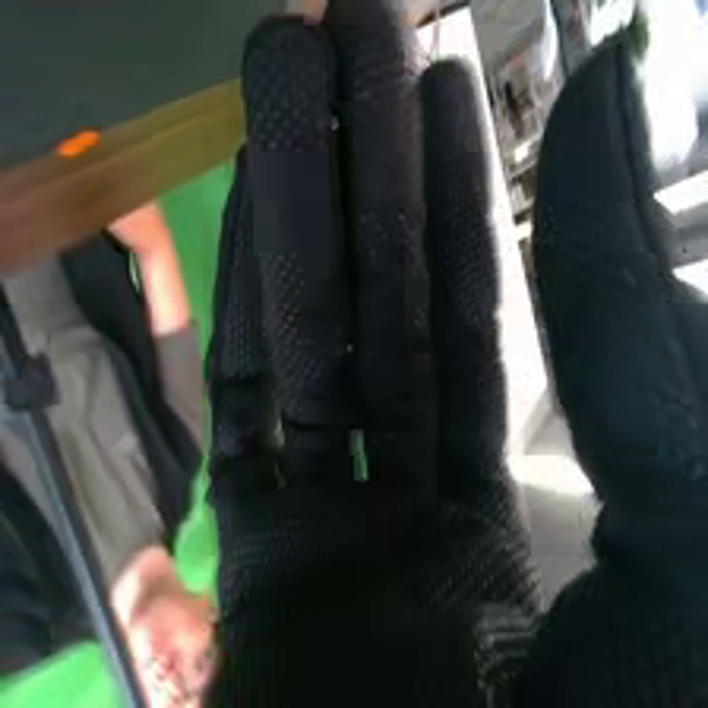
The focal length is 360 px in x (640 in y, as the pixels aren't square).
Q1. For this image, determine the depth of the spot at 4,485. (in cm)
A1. 61.3 centimetres.

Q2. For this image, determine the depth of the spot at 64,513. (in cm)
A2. 34.0 centimetres.

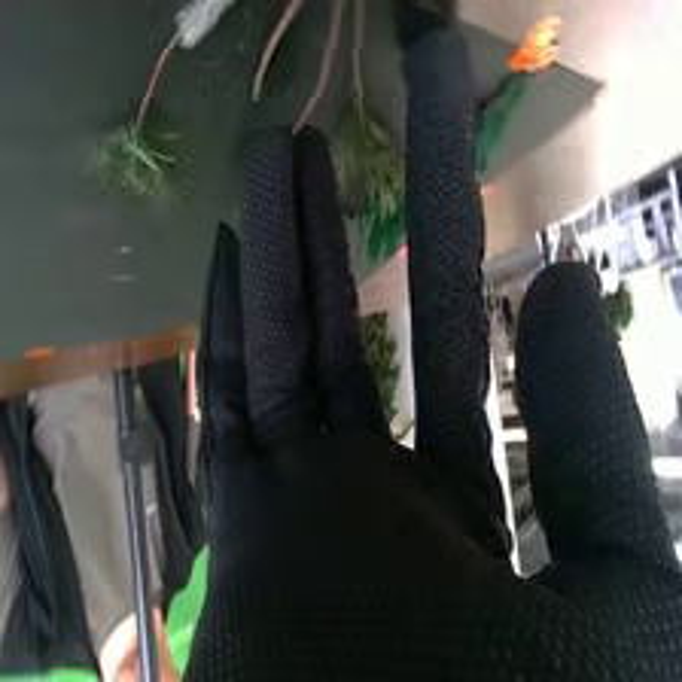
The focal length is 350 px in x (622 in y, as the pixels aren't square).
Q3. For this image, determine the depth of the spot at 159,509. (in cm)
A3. 78.2 centimetres.

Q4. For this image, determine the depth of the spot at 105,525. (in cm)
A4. 72.0 centimetres.

